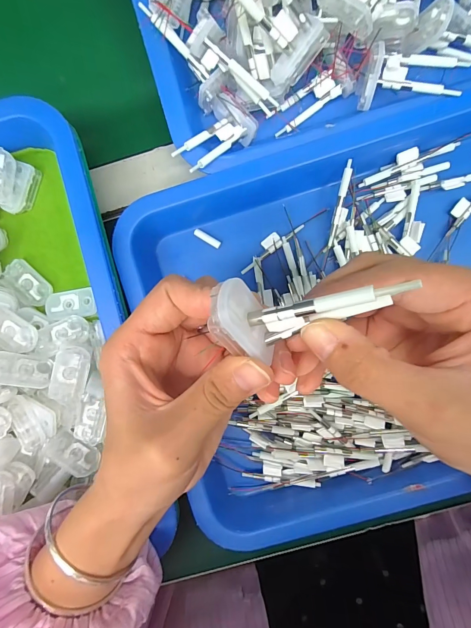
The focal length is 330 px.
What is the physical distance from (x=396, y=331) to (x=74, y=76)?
77.9cm

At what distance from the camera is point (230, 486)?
0.853 feet

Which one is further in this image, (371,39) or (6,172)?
(6,172)

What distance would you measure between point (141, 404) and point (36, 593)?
0.131 metres

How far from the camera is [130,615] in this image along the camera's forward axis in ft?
0.593

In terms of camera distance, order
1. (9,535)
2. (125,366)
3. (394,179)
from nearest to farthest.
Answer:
(125,366), (9,535), (394,179)

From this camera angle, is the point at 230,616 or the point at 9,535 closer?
the point at 9,535

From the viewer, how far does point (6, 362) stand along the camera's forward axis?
0.707ft

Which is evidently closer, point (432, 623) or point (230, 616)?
point (432, 623)

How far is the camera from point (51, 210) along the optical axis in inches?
9.81

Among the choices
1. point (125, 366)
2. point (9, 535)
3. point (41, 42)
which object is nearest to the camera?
point (125, 366)

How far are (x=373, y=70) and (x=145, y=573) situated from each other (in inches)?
13.52

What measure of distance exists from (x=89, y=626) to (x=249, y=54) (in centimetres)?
34.6

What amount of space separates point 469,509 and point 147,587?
0.244m

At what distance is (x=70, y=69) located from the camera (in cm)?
62.6

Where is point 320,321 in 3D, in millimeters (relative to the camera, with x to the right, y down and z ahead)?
(31, 3, 121)

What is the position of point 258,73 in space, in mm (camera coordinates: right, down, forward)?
(15, -160, 218)

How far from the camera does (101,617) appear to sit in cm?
17.8

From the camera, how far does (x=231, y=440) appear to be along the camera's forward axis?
10.35 inches

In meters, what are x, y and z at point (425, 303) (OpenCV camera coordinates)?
(0.067, -0.004, 0.117)

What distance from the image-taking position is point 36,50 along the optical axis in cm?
57.5

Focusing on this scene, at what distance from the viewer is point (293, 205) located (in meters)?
0.253

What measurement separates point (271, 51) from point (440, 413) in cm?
22.5
